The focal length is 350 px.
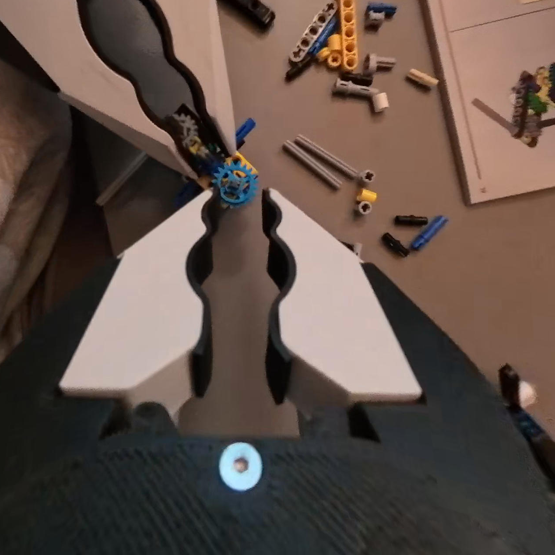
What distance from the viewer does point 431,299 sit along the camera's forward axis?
21.2 centimetres

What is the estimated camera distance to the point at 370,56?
180 millimetres

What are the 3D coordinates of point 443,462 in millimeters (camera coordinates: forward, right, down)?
(62, 25, 27)

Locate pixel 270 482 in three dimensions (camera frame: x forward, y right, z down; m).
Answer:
(0.054, -0.002, 0.027)

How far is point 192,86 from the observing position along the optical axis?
0.423ft

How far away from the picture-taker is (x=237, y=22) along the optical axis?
178 mm

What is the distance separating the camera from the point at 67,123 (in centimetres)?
15.8

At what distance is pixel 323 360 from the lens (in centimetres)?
7.3

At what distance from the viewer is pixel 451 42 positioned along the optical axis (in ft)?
0.609

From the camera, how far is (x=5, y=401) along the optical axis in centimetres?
6.1

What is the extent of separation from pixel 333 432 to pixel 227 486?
1.9 cm

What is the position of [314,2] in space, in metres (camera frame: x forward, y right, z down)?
(0.179, 0.021, -0.156)

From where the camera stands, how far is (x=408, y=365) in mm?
74
